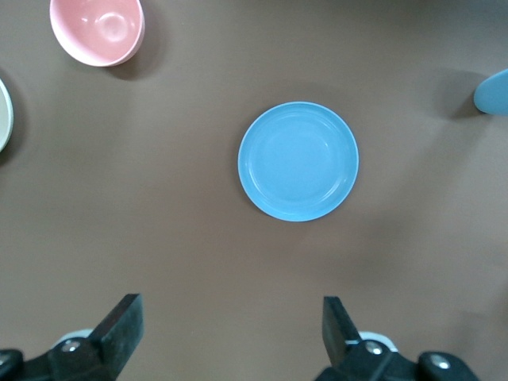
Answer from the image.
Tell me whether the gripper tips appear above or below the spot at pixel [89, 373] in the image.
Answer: Above.
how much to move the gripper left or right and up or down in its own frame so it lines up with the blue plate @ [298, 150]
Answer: Right by 8.7 cm / up by 8.8 cm.
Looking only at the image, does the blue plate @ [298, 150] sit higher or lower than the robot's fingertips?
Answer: Higher.
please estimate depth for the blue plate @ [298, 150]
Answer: Approximately 52.3 cm.
